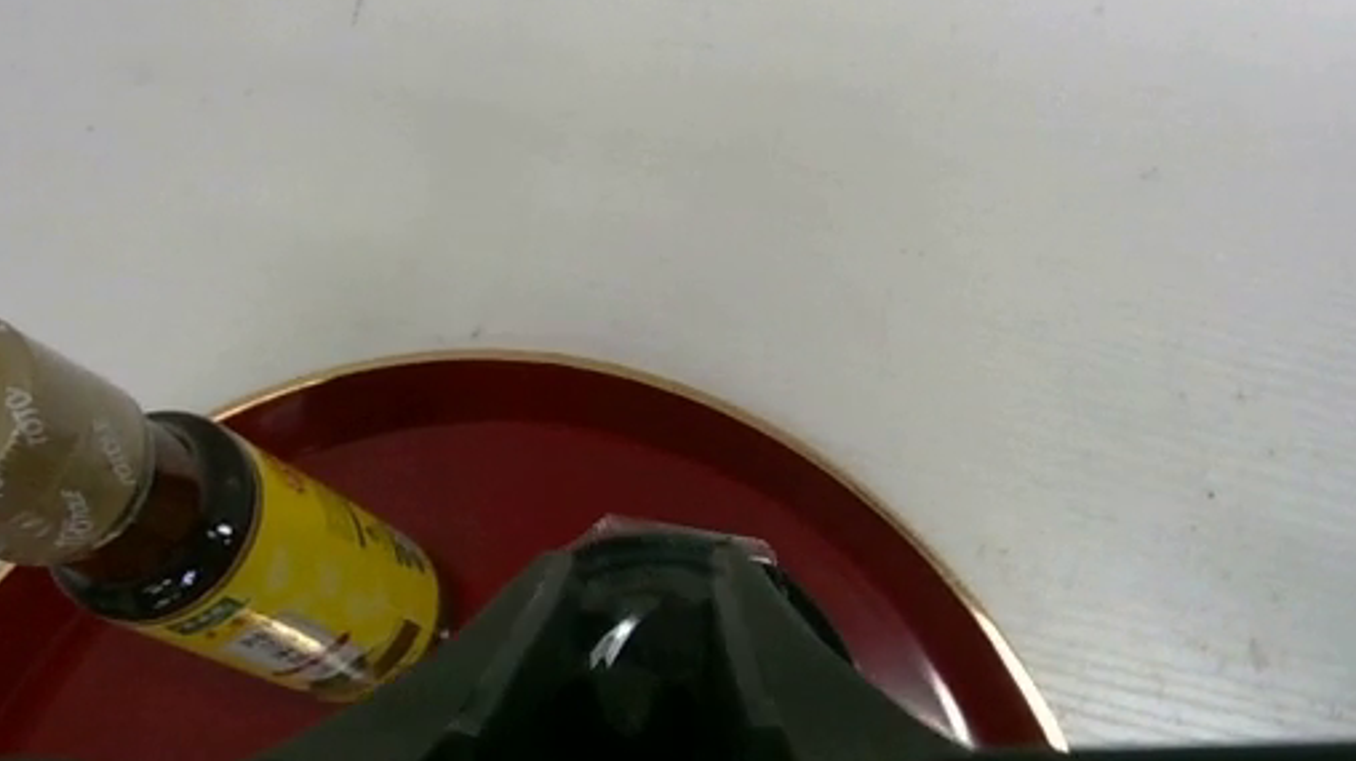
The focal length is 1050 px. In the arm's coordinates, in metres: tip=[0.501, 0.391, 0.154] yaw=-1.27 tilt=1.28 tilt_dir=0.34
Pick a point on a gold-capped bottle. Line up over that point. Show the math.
Gold-capped bottle: pixel (172, 527)
Going straight down, the gripper lands at: (642, 572)
Offset right in the picture ≈ -0.075 m
Offset up in the picture ≈ 0.012 m
Picture right, in the arm's axes = (cos(yaw), sin(yaw)) = (cos(-1.27), sin(-1.27)) = (0.296, -0.955)
Picture up, in the arm's axes = (-sin(yaw), cos(yaw)) = (0.955, 0.296)
Move = offset right * picture right + offset up * picture up = -0.075 * (0.296, -0.955) + 0.012 * (0.955, 0.296) = (-0.011, 0.075) m
Target = tip + move = (0.501, 0.391) + (-0.011, 0.075) = (0.490, 0.466) m
Distance to move = sqrt((-0.011)^2 + 0.075^2) = 0.076 m
Lined up before moving (within 0.02 m)? 0.076 >= 0.02, so no
